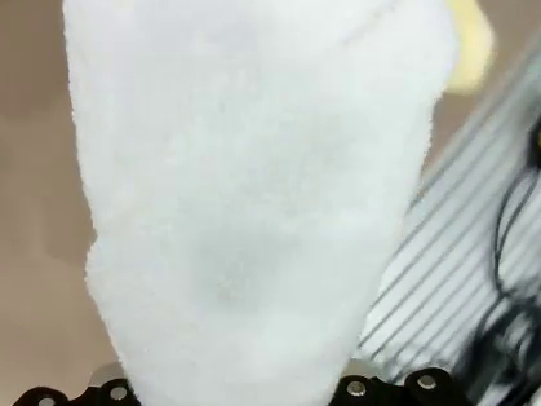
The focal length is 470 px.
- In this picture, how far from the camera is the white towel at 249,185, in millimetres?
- I'd say 70 millimetres.
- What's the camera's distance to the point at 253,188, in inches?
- 2.8 inches from the camera.
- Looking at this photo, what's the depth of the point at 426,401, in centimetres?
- The camera is 10.1 centimetres from the point at 426,401.
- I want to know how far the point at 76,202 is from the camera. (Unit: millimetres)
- It's about 279 millimetres away.
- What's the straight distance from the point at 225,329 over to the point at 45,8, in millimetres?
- Just about 245 millimetres.
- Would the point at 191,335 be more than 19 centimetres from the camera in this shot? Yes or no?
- No.
